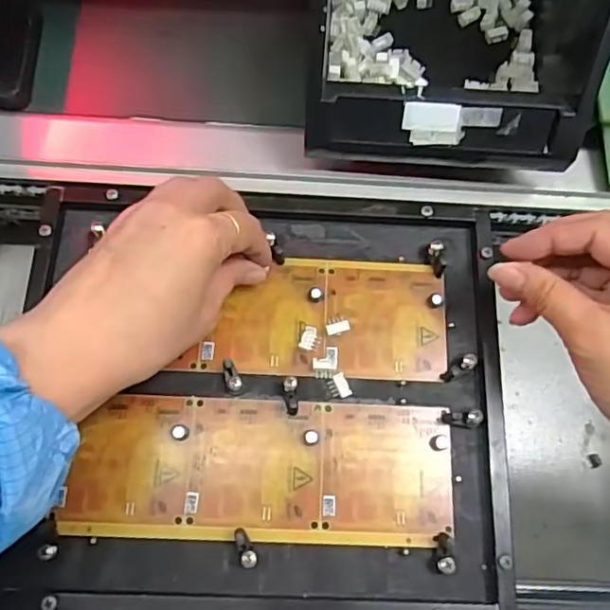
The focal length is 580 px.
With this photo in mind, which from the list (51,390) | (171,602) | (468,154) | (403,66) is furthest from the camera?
(403,66)

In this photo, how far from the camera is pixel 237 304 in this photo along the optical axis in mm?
343

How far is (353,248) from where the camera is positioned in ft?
1.172

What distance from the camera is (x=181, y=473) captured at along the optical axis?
12.33 inches

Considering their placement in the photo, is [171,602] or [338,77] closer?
[171,602]

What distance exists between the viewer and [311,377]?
1.089ft

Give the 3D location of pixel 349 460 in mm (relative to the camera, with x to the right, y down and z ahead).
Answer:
(24, 85, 319)

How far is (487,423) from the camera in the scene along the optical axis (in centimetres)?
32.1

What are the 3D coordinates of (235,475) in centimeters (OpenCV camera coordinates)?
(-3.8, 9.2, 31.4)

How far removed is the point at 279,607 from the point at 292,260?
0.190 m

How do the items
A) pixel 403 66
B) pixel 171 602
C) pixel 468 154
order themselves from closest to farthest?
pixel 171 602, pixel 468 154, pixel 403 66

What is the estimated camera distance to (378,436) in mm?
324

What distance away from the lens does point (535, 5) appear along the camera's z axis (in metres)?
0.380

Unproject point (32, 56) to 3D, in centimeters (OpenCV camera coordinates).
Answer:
(-17.5, -16.0, 37.5)

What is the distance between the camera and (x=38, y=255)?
33.6 cm

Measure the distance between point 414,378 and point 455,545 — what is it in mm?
90

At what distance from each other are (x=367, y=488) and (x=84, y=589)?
15.2 centimetres

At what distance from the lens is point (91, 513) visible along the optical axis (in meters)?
0.304

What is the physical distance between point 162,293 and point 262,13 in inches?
9.66

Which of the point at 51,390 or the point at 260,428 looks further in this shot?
the point at 260,428

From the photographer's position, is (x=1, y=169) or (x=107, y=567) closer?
(x=107, y=567)

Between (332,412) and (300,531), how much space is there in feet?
0.213

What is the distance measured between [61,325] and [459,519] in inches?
8.87
